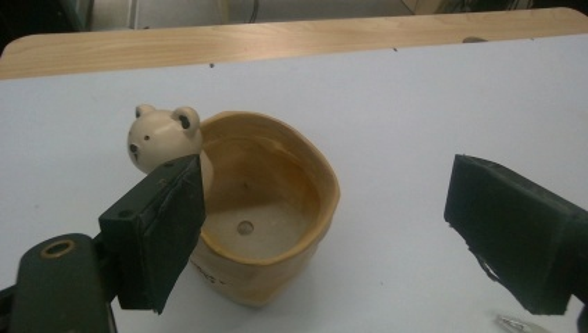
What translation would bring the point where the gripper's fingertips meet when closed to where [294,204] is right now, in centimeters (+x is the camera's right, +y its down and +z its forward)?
(-1.0, 2.2, 7.7)

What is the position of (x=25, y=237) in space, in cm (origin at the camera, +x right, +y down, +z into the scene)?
(-15.9, 4.2, 17.7)

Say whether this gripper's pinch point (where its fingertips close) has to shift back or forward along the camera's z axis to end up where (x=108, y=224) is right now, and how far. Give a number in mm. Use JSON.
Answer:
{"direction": "back", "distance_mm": 50}

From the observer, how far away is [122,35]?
33.7cm

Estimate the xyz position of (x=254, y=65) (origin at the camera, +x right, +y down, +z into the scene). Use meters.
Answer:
(-0.039, -0.099, 0.295)

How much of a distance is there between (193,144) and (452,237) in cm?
18.5

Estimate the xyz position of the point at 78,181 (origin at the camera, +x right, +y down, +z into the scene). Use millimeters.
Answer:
(-147, 10, 203)

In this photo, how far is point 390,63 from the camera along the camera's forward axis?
1.051 ft

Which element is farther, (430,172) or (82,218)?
(430,172)

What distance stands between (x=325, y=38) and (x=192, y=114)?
0.312 meters

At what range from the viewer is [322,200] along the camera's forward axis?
139 mm

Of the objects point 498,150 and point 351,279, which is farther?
point 498,150

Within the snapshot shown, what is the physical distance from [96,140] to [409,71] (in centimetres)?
29.6

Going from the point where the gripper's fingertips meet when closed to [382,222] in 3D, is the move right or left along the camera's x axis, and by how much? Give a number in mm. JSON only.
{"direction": "right", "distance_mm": 51}

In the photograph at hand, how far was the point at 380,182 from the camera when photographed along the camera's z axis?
0.229m

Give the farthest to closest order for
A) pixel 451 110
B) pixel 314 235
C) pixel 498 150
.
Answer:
pixel 451 110 → pixel 498 150 → pixel 314 235

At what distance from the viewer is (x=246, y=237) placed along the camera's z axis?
0.183m

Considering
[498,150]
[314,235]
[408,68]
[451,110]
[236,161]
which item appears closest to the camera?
[314,235]

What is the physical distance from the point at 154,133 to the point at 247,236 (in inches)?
3.85

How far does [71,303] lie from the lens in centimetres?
4.8

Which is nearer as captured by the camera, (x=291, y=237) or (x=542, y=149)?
(x=291, y=237)

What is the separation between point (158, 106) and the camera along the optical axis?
25.1 centimetres

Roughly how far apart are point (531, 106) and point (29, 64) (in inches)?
19.77

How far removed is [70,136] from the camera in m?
0.224

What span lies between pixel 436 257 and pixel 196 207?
172mm

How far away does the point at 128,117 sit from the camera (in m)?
0.241

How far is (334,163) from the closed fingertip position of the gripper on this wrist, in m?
0.126
